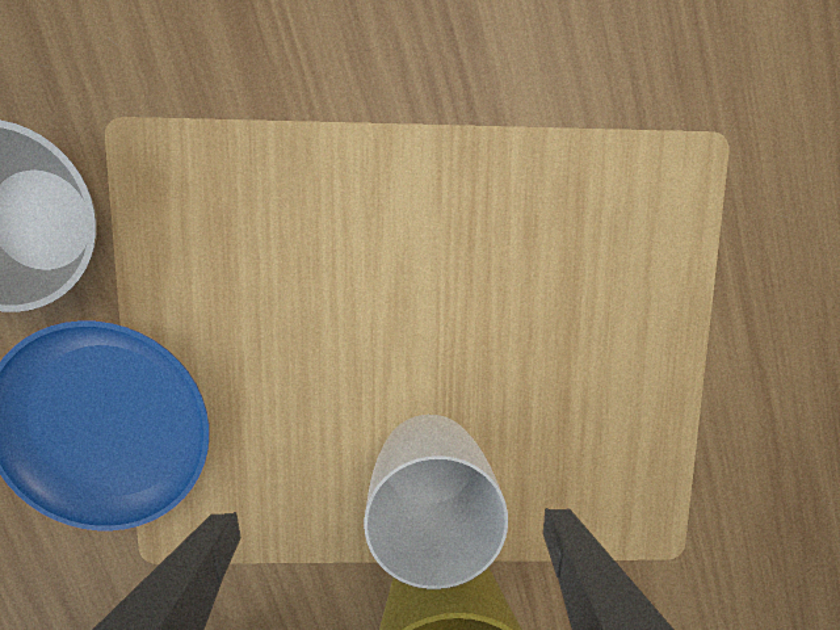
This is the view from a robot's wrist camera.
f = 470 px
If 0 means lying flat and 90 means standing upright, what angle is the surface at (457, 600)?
81 degrees
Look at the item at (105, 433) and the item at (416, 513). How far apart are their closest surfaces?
10.2 cm
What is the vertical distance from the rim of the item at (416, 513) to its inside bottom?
6.9 cm
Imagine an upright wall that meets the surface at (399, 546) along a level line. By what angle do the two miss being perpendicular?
88 degrees
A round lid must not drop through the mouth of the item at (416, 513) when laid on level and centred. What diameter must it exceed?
7.0 cm
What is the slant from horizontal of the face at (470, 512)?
84 degrees
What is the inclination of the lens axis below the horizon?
81 degrees
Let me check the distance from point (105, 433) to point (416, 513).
20.2 cm
